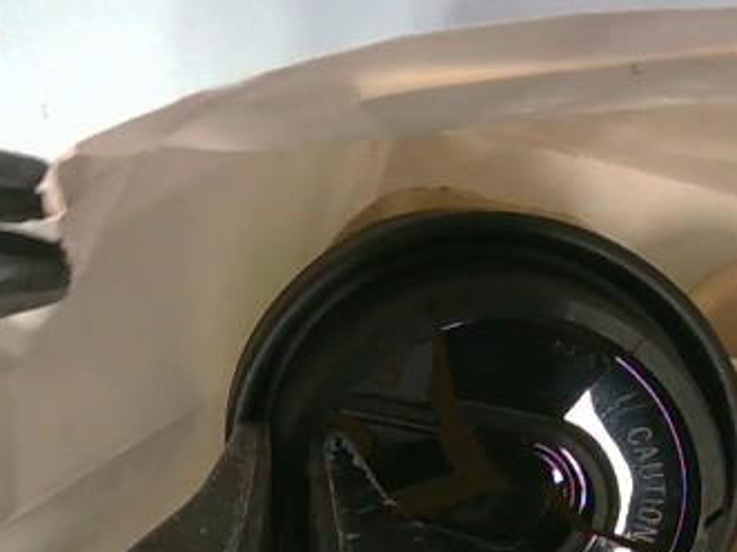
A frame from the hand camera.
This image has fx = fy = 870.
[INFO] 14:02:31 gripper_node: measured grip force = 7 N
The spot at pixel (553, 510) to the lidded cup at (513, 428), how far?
18 millimeters

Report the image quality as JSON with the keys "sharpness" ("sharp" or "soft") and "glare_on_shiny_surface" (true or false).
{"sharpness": "soft", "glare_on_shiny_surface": true}

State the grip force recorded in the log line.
7 N

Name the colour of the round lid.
Black

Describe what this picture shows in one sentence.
A close-up from above of a glossy black lid marked "CAUTION" with brown streaks on it, inside a pale paper or plastic bag, with dark gripper fingers at the left and bottom edges.

